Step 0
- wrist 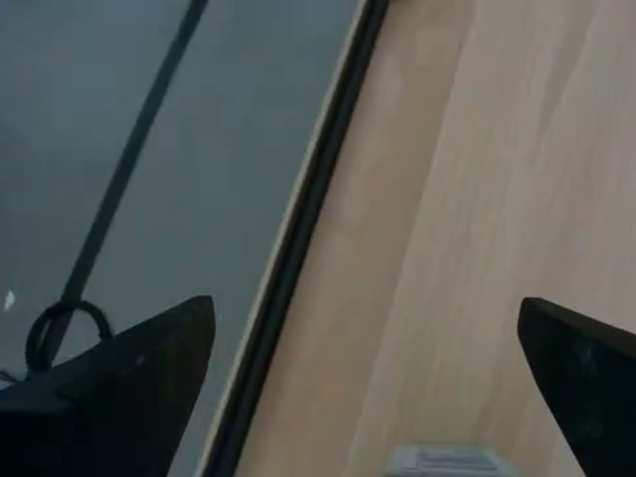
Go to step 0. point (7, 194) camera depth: 1.60 metres.
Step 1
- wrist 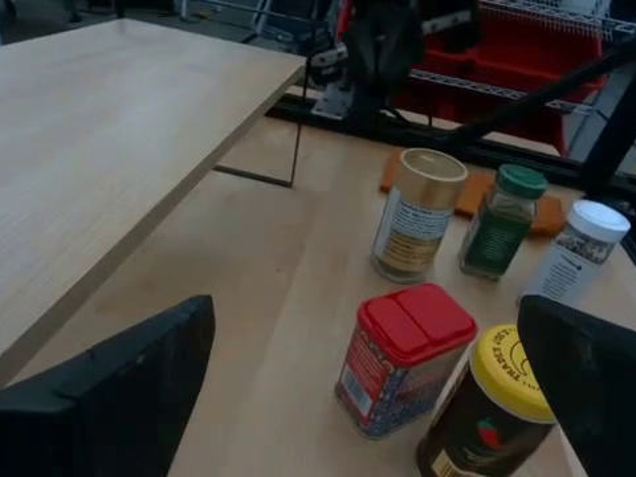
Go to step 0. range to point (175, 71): 1.60 metres.
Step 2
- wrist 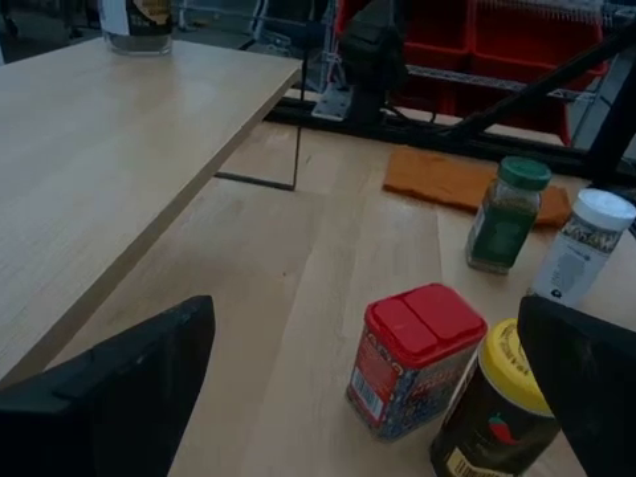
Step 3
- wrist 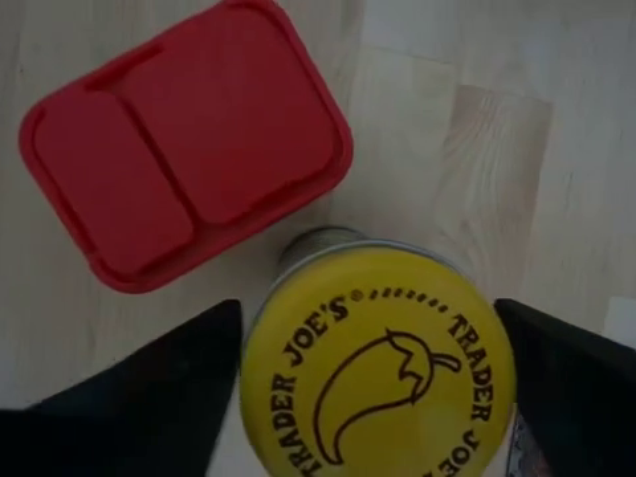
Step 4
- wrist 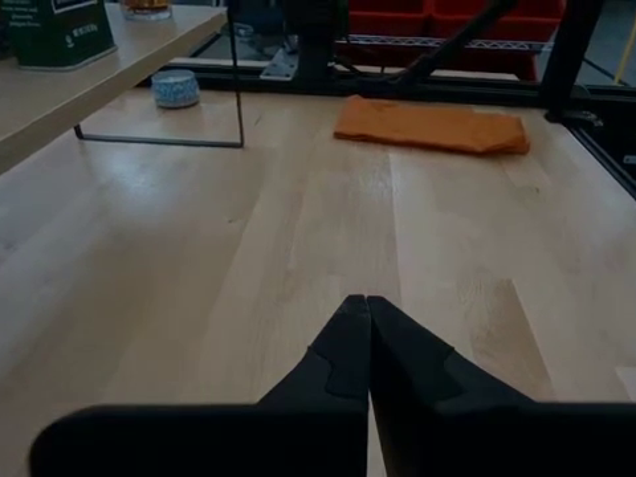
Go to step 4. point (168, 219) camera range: 0.38 metres.
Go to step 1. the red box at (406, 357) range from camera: 0.23 metres.
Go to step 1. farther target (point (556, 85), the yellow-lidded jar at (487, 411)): Point (556, 85).
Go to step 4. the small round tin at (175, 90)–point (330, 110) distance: 0.21 metres.
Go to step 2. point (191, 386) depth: 0.09 metres.
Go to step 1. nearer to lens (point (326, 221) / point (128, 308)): Point (128, 308).
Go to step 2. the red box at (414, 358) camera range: 0.22 metres.
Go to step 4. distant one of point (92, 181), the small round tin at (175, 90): The small round tin at (175, 90).
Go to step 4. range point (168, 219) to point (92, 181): 0.12 metres.
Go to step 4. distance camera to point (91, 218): 0.38 metres.
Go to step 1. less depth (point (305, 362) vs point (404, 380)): Point (404, 380).
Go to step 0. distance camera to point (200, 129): 1.47 metres.
